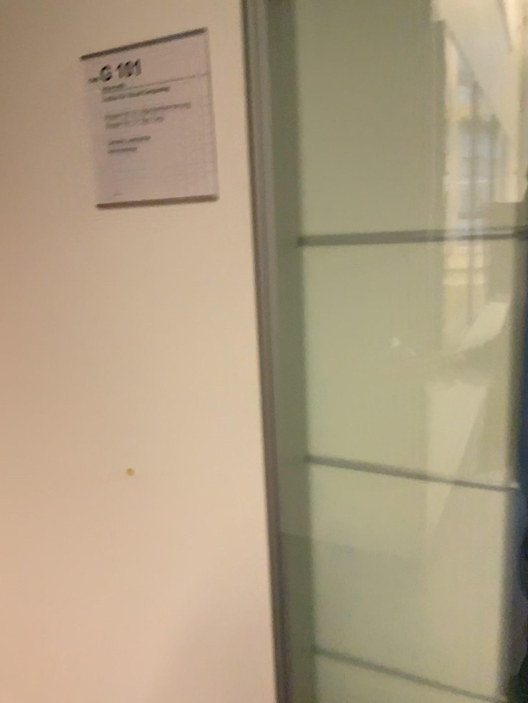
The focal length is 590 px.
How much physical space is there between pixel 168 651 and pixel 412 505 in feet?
1.69

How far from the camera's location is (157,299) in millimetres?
896

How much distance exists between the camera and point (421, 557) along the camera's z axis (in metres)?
0.91

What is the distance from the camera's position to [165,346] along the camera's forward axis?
35.7 inches

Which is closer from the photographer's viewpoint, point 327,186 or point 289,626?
point 327,186

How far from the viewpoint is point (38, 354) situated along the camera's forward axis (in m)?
1.03

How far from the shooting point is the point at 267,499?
0.88m

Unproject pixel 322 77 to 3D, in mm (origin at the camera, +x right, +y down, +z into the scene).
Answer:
(83, -376, 827)

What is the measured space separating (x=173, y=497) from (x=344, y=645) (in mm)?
394

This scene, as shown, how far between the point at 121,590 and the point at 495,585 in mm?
635

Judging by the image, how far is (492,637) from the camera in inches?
34.8

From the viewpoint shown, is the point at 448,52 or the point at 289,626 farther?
the point at 289,626

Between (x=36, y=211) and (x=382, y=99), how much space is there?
57 centimetres

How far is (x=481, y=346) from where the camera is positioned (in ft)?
2.65

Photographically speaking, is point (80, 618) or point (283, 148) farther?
point (80, 618)

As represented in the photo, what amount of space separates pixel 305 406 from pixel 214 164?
14.7 inches

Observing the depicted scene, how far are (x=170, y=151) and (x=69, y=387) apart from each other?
0.44 metres

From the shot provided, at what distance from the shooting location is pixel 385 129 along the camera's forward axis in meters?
0.81

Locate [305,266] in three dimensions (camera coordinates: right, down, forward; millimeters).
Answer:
(63, -115, 874)

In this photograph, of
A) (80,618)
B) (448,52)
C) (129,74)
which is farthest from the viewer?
(80,618)

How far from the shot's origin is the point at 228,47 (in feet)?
2.52

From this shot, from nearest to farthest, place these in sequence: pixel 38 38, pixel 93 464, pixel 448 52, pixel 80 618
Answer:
pixel 448 52
pixel 38 38
pixel 93 464
pixel 80 618

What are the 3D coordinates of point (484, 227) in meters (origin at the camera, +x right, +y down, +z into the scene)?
(0.29, -0.15, 0.77)
